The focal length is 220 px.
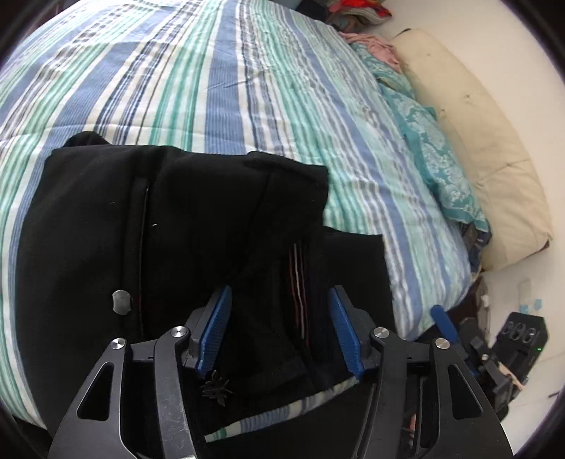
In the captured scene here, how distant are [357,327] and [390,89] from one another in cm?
107.8

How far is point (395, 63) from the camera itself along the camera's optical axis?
33.50 inches

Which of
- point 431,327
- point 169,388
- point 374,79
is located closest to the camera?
point 169,388

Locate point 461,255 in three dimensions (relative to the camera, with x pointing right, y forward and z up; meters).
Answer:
(0.632, 0.559, -0.074)

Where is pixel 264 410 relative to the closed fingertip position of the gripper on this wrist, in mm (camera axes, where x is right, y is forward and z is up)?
(-13, 13, -118)

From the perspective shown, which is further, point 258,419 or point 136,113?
point 136,113

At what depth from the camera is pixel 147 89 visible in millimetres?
205

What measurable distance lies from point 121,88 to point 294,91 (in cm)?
33.3

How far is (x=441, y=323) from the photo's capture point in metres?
0.195

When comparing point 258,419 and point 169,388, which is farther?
point 258,419

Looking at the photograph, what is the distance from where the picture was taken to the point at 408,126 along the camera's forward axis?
64.7 centimetres

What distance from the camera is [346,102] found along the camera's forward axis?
20.57 inches

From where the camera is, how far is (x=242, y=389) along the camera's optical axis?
0.140 metres

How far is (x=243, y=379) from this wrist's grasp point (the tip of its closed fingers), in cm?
8.6

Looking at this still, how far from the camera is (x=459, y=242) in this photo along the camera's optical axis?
589 mm

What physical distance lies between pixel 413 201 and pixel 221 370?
1.814ft

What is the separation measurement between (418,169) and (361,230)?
0.492 m

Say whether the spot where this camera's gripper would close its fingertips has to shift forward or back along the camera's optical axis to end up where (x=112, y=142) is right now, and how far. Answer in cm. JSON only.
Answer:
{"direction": "forward", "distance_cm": 3.3}

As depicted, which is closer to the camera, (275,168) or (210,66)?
(275,168)

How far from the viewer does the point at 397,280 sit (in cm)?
32.4

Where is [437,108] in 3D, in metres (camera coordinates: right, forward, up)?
(0.865, 0.809, 0.687)

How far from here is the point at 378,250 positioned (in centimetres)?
29.3

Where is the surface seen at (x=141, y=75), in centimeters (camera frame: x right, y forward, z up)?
(-20.0, 20.5, 22.9)

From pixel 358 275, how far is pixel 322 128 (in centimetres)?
28.1

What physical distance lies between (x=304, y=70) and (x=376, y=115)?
0.955ft

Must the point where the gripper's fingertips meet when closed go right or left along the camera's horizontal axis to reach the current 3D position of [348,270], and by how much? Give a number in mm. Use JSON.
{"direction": "right", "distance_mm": 84}

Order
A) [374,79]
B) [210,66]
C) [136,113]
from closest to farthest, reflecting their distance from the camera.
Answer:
[136,113] < [210,66] < [374,79]
